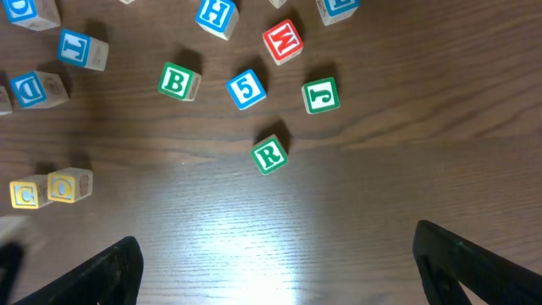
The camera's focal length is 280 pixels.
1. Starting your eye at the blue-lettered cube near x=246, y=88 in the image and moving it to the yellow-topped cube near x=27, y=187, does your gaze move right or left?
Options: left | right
left
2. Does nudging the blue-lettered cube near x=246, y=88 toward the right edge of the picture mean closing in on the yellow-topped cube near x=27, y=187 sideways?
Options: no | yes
no
